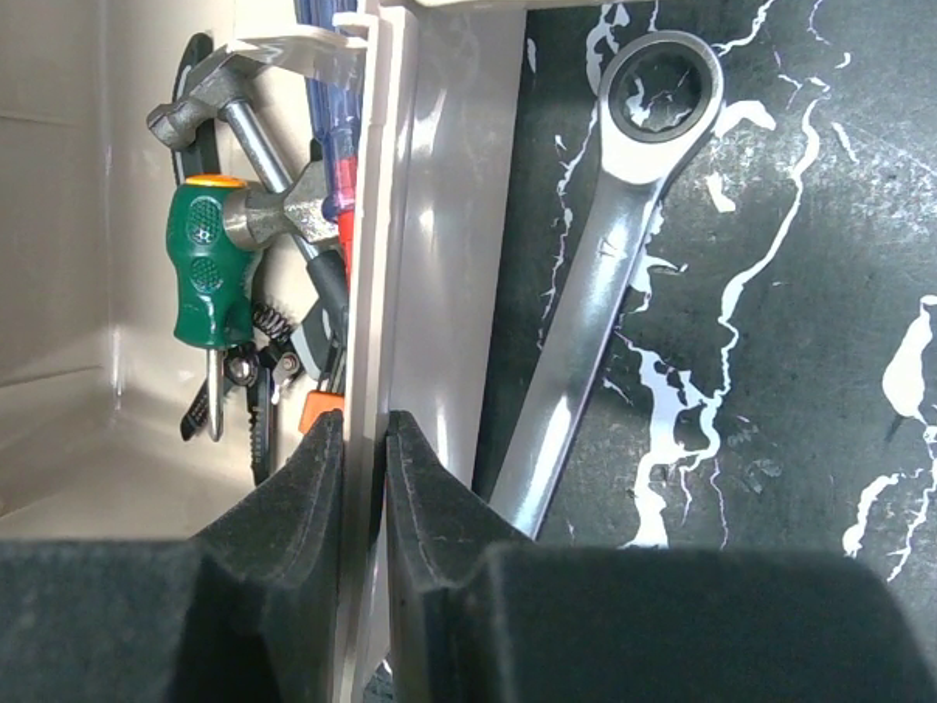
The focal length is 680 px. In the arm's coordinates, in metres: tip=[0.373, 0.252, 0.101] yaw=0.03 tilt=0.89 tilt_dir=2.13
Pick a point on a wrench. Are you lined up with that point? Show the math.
Wrench: at (644, 155)
Where the gripper would land, going straight down: (456, 384)
Gap right in the picture ≈ 0.043 m
Gap up in the picture ≈ 0.064 m
Picture right, in the arm's axes = (cos(yaw), sin(yaw)) = (cos(0.03), sin(0.03)) = (1.000, 0.030)
Picture up, in the arm's axes = (-sin(yaw), cos(yaw)) = (-0.030, 1.000)
Move = gap right × picture right + gap up × picture up = 0.043 × (1.000, 0.030) + 0.064 × (-0.030, 1.000) = (0.041, 0.065) m
New position = tip + move = (0.373, 0.252) + (0.041, 0.065) = (0.414, 0.317) m
Distance to move = √(0.041² + 0.065²) = 0.077 m
Lined up (within 0.02 m)? 0.077 ≥ 0.02, so no
